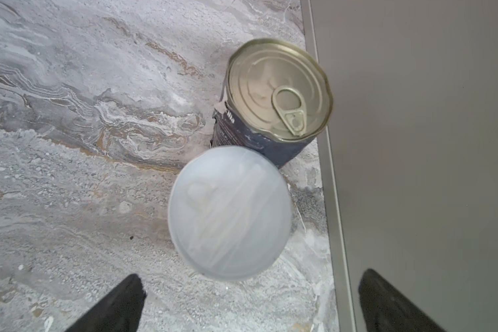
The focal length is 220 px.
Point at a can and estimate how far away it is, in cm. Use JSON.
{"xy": [273, 108], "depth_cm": 13.9}
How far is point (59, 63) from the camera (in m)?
0.222
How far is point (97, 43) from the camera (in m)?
0.239
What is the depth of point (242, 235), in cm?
12.7
